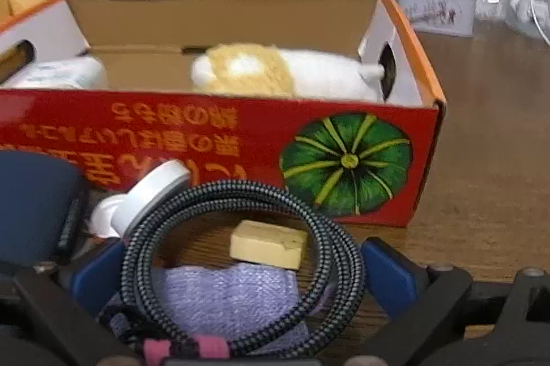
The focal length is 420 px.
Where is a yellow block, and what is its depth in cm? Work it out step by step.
Pixel: (268, 242)
Opposite edges: (230, 238), (305, 251)
Apparent size = sqrt((305 - 230)^2 + (251 - 238)^2) = 76 px
True size: about 3.4 cm
Depth = focal length * true size / apparent size = 420 * 3.4 / 76 = 18.8 cm
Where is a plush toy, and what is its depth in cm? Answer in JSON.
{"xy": [277, 73], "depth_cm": 23.6}
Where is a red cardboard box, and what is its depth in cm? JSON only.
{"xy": [186, 132], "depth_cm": 19.1}
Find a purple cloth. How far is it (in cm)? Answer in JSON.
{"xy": [231, 296], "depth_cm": 16.1}
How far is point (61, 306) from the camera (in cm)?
7.3
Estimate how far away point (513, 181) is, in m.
0.23
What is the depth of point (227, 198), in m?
0.15
